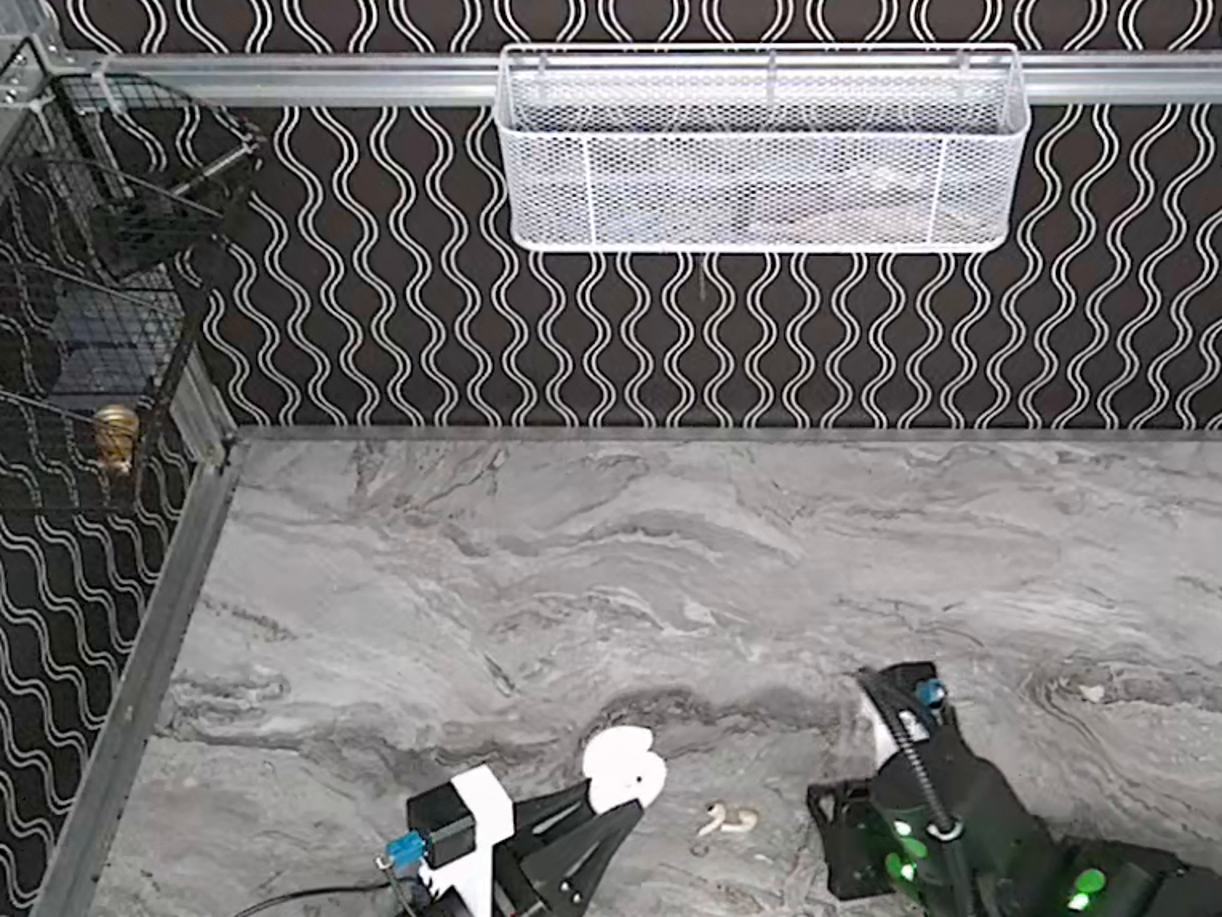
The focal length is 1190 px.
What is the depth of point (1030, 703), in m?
1.03
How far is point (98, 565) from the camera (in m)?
1.07
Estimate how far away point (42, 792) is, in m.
0.98
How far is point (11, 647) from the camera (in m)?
0.93
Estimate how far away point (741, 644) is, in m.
1.07
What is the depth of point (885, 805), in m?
0.63
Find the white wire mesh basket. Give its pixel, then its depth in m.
(725, 149), 1.039 m
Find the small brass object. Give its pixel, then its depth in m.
(115, 423), 0.831 m
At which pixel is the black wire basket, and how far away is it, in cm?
(43, 312), 95.6 cm
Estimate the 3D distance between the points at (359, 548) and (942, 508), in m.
0.57
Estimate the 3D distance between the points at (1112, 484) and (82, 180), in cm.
96.8
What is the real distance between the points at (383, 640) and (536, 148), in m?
0.46
